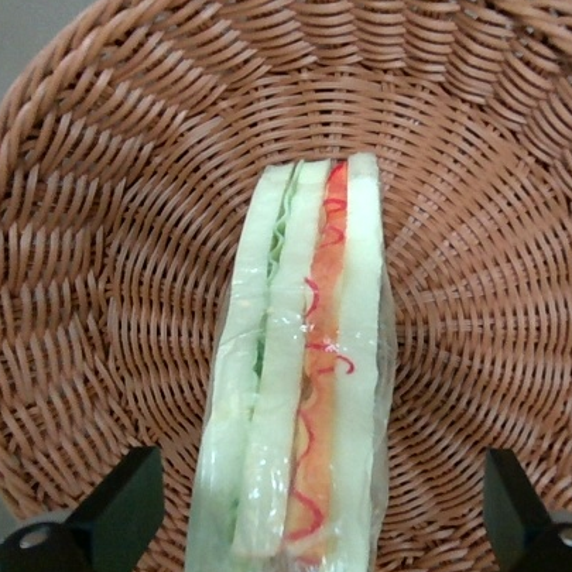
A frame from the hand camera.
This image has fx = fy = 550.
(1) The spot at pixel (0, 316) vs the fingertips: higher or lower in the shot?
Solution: higher
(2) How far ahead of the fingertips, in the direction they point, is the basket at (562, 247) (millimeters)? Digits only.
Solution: 79
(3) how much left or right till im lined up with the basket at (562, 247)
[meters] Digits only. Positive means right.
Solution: +0.096
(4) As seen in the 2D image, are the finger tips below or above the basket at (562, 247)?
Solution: below
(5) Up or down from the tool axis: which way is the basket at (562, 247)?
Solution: up
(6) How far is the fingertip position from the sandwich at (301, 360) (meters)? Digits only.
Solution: 0.030
